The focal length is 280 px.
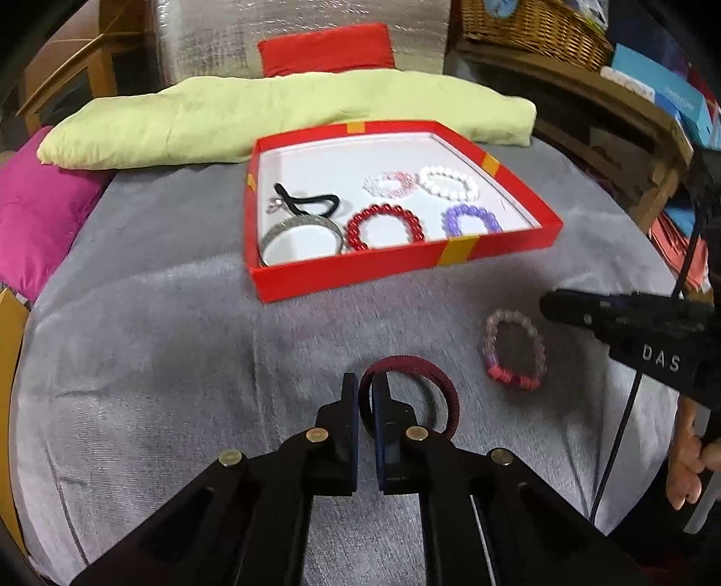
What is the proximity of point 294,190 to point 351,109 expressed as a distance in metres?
0.195

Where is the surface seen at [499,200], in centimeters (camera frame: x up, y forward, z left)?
(11.7, 25.6, -15.1)

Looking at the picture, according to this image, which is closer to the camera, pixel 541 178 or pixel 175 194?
pixel 175 194

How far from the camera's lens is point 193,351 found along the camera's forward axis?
0.153 meters

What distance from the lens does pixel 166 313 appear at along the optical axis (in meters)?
0.171

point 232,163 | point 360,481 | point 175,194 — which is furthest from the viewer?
point 232,163

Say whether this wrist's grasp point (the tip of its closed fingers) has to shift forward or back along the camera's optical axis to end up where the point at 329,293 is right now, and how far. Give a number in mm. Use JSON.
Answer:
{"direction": "forward", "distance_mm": 50}

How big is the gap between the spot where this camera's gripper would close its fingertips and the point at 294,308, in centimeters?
7.0

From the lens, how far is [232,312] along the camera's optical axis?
173 millimetres

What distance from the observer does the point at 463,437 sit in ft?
0.416

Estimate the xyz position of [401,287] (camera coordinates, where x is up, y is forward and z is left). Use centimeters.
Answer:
(1.5, 18.4, -2.8)

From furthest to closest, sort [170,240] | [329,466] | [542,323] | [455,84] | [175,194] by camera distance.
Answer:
[455,84], [175,194], [170,240], [542,323], [329,466]

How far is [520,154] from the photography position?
1.268ft

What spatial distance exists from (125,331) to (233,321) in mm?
102

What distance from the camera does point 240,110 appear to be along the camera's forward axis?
282 mm

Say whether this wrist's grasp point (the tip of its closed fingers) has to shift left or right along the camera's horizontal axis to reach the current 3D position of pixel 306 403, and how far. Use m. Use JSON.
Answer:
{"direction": "left", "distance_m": 0.028}

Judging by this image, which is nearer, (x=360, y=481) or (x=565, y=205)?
(x=360, y=481)

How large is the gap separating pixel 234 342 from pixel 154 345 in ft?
0.216

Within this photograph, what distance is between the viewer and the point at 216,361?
0.150 meters

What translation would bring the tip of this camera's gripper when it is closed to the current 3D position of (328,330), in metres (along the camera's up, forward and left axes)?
(0.022, 0.034, 0.018)

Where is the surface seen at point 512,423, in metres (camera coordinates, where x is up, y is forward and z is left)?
(-0.064, 0.129, -0.086)

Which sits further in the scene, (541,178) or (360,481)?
(541,178)

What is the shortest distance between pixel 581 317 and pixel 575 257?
13.9 centimetres

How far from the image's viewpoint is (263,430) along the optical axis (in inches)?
5.04

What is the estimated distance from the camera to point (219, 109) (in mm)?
270

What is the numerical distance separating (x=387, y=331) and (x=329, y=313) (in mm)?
38

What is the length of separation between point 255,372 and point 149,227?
0.237 m
